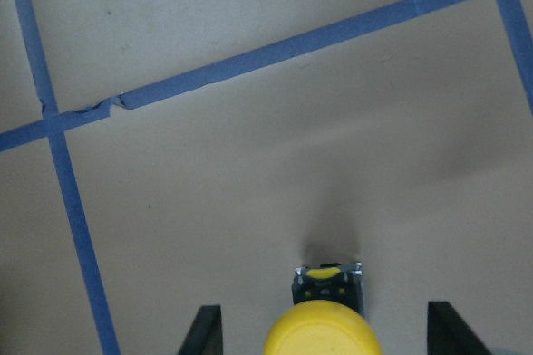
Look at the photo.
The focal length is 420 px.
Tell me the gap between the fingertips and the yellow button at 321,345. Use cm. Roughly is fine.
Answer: 1 cm
